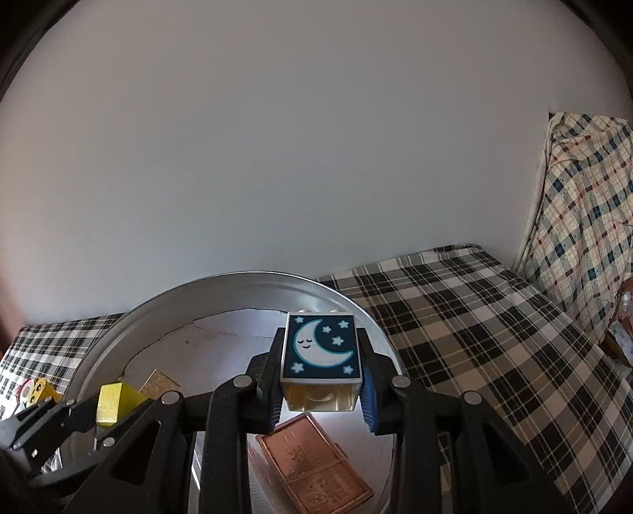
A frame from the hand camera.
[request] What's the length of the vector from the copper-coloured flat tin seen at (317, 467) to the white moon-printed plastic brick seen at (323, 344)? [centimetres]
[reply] about 7.8 cm
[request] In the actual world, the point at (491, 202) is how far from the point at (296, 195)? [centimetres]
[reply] about 33.3 cm
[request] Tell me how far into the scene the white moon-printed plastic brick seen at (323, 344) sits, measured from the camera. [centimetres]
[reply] about 10.3 cm
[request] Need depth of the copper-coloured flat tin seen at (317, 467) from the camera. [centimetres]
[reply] about 10.4 cm
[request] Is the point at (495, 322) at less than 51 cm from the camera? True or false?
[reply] true
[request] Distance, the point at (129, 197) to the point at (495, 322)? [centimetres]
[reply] about 45.8 cm
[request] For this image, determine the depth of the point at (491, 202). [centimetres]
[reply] about 33.4 cm
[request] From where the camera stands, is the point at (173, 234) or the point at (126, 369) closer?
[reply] the point at (126, 369)
